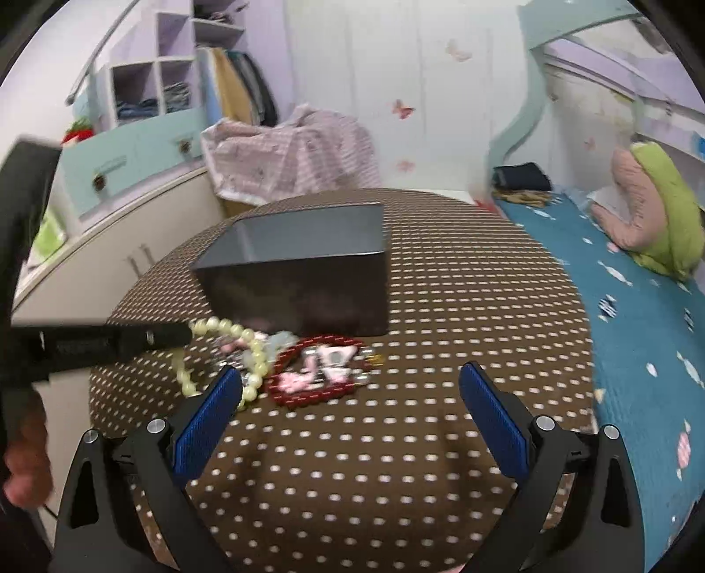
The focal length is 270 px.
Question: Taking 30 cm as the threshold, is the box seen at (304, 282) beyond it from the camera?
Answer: no

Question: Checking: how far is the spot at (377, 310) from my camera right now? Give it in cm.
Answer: 18.6 cm

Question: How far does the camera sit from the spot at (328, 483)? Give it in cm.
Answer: 11.7 cm

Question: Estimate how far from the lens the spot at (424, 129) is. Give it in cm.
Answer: 131.9 cm

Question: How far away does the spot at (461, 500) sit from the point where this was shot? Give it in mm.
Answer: 97 mm

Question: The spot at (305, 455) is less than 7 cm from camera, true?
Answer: no

